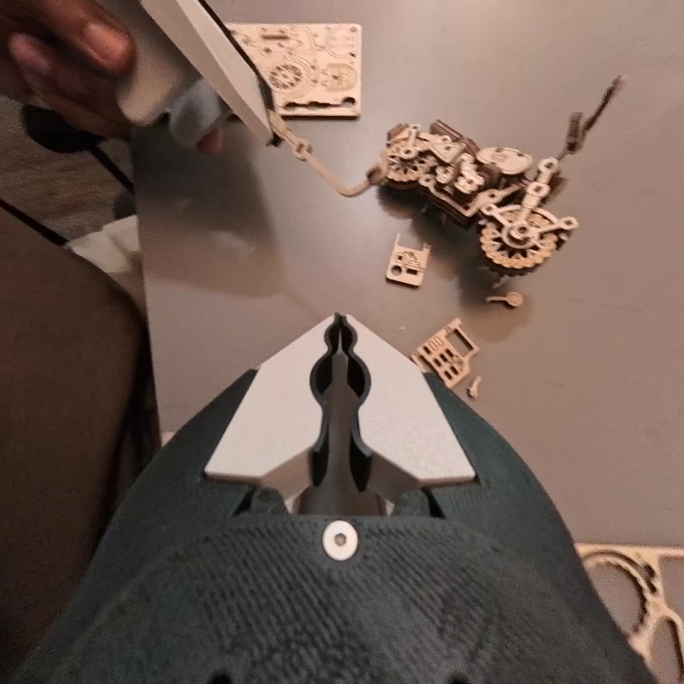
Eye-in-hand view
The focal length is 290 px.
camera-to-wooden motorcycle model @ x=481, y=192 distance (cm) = 16.0
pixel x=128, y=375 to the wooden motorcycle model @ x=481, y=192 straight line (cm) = 23.0
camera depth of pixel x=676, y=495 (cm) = 14.8
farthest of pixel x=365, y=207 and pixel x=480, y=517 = pixel x=365, y=207
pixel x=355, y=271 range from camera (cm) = 18.0
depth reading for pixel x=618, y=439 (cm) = 15.5
